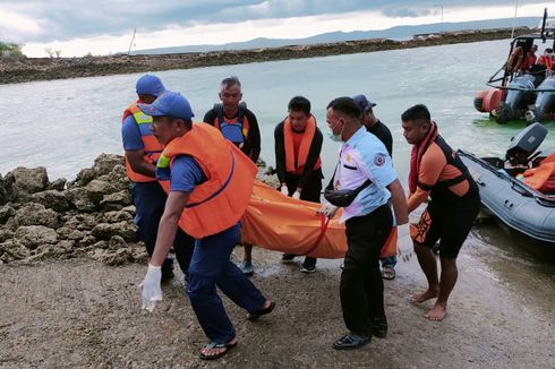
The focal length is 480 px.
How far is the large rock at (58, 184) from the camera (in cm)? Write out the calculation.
Endpoints: (48, 186), (66, 186)
Actual size ≈ 28.4 cm
Apparent size = 66 - 48 = 18 px
Depth = focal length · actual size / apparent size = 480 · 28.4 / 18 = 757.3 cm
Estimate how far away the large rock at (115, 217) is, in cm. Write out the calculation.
Endpoints: (102, 218), (132, 215)
Actual size ≈ 36.0 cm
Apparent size = √((132 - 102)² + (218 - 215)²) = 30 px
Depth = focal length · actual size / apparent size = 480 · 36.0 / 30 = 576.0 cm
